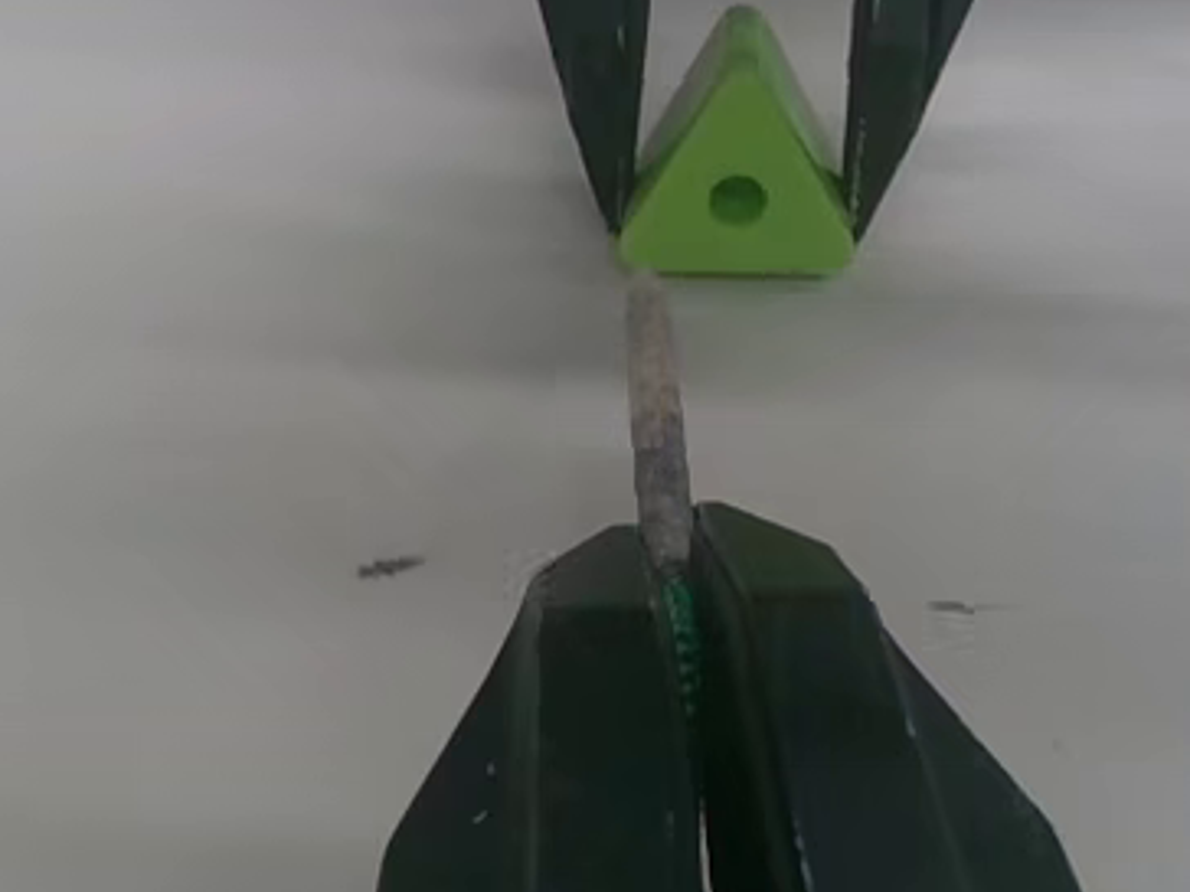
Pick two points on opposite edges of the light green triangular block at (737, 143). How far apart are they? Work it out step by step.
True span ≈ 3.5 cm
Edges: (734, 271), (742, 6)
Span in the image = √((742 - 734)² + (271 - 6)²) = 265 px
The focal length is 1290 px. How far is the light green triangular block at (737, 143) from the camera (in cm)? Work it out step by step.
Depth = focal length · true span / span in the image = 1290 · 3.5 / 265 = 17.0 cm
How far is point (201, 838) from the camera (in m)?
0.118
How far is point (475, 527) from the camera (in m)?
0.145
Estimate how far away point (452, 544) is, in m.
0.143
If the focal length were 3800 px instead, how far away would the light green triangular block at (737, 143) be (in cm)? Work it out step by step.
Depth = focal length · true span / span in the image = 3800 · 3.5 / 265 = 50.2 cm
